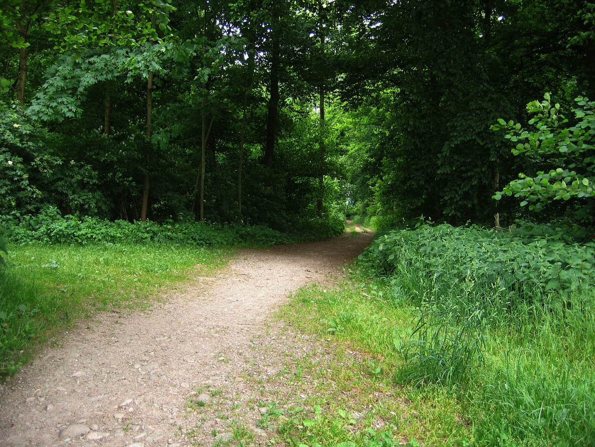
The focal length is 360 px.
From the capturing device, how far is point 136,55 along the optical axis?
9148 millimetres

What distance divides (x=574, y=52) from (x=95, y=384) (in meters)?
12.8

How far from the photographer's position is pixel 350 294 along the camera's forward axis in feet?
20.5

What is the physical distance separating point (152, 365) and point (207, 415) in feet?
3.43

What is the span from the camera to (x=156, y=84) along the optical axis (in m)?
12.2

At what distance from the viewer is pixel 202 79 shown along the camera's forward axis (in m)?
10.2

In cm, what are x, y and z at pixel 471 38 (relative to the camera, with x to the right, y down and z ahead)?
(459, -489, 954)

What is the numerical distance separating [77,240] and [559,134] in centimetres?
998

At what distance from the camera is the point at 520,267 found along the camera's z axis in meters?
4.92

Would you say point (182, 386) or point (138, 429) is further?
point (182, 386)

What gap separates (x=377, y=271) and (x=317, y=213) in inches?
557

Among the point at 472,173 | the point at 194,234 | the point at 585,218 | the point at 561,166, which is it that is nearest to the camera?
the point at 585,218

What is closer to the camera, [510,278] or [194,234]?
[510,278]

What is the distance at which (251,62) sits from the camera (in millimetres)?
12414

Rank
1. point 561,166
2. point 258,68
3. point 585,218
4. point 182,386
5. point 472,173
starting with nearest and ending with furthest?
point 182,386 → point 585,218 → point 561,166 → point 472,173 → point 258,68

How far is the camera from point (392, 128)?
36.8 feet

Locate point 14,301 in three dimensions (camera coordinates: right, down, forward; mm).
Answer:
(-3273, 900, 4168)

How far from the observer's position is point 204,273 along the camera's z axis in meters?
7.77

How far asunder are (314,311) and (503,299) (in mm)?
2534

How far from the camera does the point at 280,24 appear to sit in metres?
13.1

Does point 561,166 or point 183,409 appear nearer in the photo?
point 183,409

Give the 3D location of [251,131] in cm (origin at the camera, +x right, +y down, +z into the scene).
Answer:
(-220, -438, 1714)

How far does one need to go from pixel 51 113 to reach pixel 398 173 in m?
10.00
